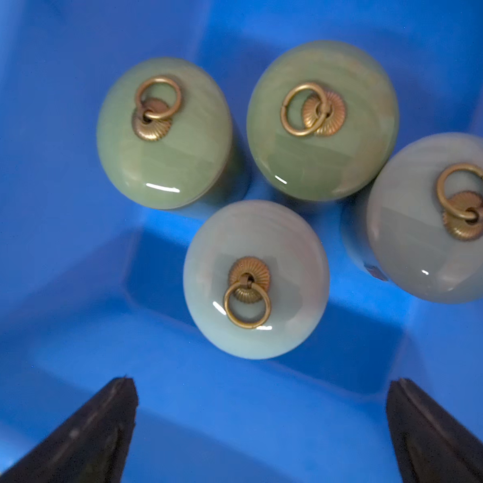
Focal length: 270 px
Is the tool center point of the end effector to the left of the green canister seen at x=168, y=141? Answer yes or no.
No
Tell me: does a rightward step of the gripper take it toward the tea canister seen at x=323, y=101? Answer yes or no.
Yes
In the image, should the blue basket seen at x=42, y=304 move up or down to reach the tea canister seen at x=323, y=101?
Up
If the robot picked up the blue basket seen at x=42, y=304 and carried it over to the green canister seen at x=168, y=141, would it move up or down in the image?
Up
